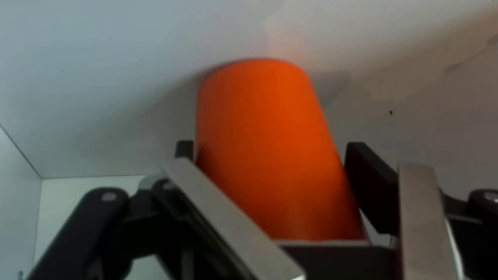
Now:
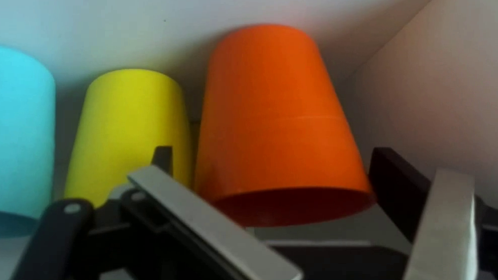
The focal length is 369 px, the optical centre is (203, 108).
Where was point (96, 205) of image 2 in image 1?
on the gripper
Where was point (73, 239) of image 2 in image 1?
on the gripper
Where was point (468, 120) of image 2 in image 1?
out of view
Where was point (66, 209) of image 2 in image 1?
on the gripper
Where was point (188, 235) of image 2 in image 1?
on the gripper
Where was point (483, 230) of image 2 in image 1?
on the gripper
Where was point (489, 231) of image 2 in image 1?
on the gripper
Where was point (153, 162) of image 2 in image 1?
on the gripper
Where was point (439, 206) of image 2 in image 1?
on the gripper
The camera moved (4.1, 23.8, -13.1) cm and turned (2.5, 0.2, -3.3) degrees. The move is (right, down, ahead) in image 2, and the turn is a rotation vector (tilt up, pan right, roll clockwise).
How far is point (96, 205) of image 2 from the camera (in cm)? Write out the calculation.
Same point in image 1: it moves with the camera, so can't triangulate
Depth by eye ≈ 15.7 cm
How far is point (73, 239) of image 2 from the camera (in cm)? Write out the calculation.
Same point in image 1: it moves with the camera, so can't triangulate
Depth by eye ≈ 9.1 cm
